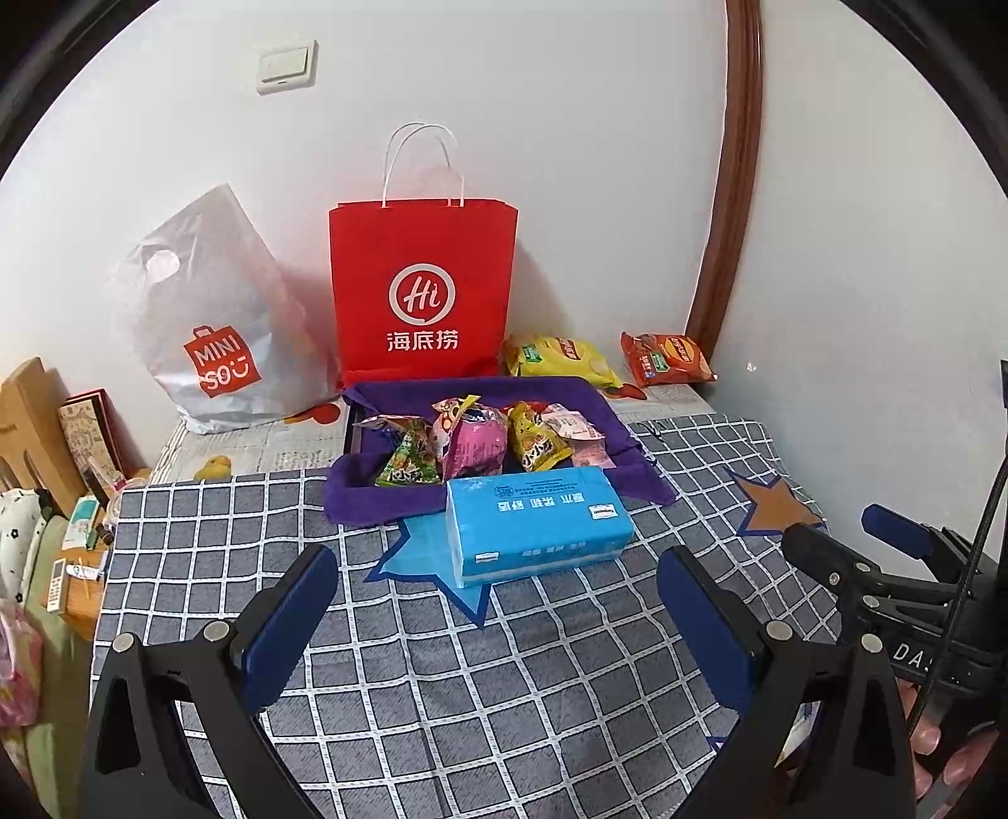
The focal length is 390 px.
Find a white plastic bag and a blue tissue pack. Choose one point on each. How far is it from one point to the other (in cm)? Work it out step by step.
White plastic bag: at (211, 319), depth ≈ 34.5 cm
Blue tissue pack: at (526, 524), depth ≈ 31.6 cm
Offset in the image plane ≈ 41.3 cm
Depth offset = 34.5 - 31.6 = 2.9 cm
Total distance = √(offset in the image plane² + depth offset²) = √(41.3² + 2.9²) = 41.4 cm
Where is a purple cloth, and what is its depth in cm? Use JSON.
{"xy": [355, 501], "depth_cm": 34.8}
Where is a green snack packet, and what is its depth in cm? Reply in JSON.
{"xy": [411, 465], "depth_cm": 38.7}
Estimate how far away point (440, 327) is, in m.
0.496
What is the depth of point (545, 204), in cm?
54.6
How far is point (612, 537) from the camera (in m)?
0.320
